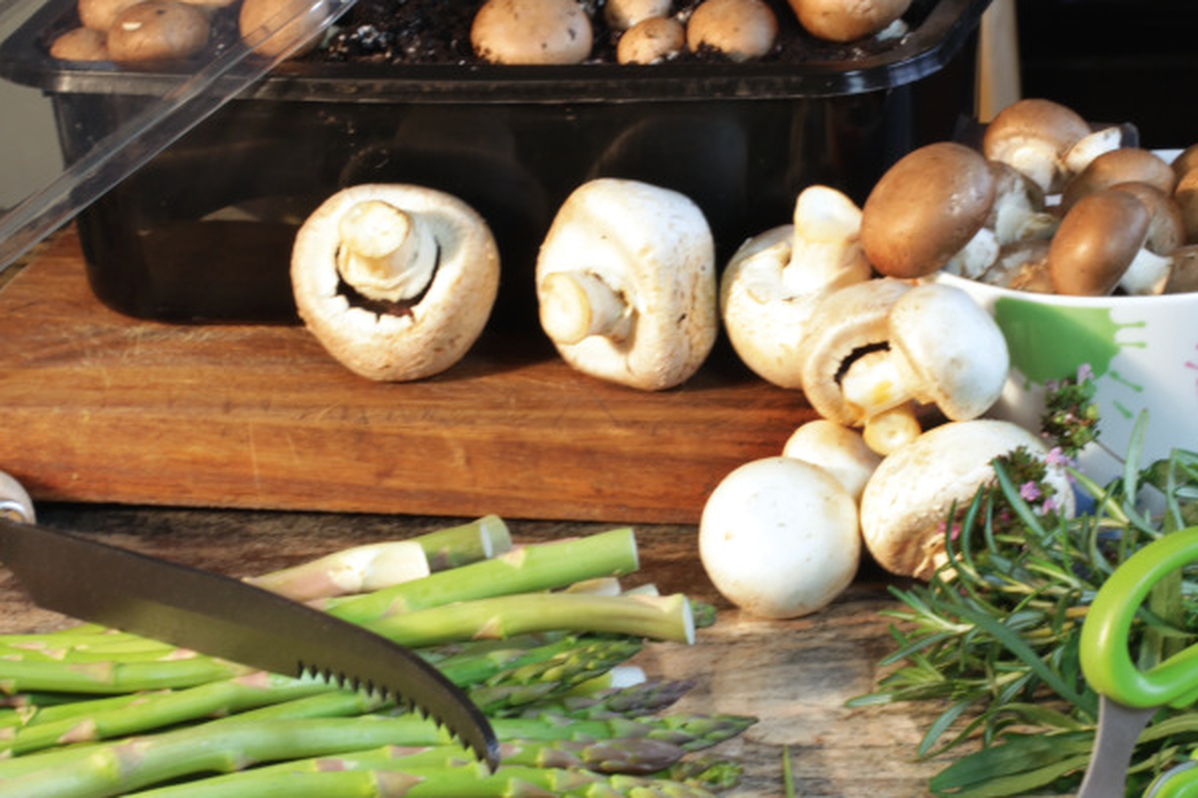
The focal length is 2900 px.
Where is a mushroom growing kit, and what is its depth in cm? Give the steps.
Position in the image: (495, 140)
Edge pixels: (83, 215), (968, 83)
Size in pixels = sqrt((968 - 83)**2 + (215 - 83)**2) = 895 px
True size ~ 29.6 cm
Distance = focal length * true size / size in pixels = 2900 * 29.6 / 895 = 95.9 cm
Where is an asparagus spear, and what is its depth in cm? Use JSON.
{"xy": [253, 796], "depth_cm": 78.7}
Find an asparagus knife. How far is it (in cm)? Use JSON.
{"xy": [85, 572], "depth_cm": 86.4}
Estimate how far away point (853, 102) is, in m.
0.926
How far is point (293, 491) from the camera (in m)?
0.977
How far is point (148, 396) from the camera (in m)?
0.982
